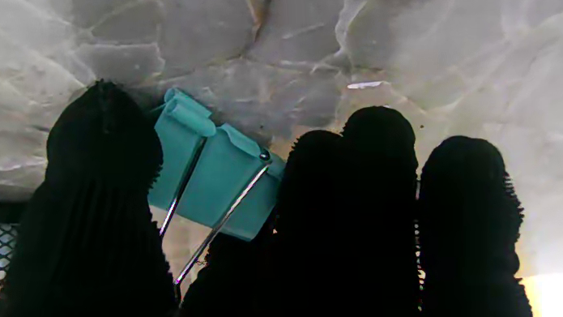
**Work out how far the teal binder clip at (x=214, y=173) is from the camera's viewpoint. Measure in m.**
0.109 meters from the camera.

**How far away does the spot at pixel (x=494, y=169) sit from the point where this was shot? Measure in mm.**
That's 90 millimeters.

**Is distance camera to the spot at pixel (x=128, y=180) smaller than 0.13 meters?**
Yep

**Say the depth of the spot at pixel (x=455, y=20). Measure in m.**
The camera is 0.094 meters from the spot at pixel (x=455, y=20).

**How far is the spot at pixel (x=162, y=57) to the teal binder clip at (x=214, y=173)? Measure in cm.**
They're about 3.0 centimeters apart.

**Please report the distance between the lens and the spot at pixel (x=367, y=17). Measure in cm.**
It's roughly 9.1 centimeters from the lens.

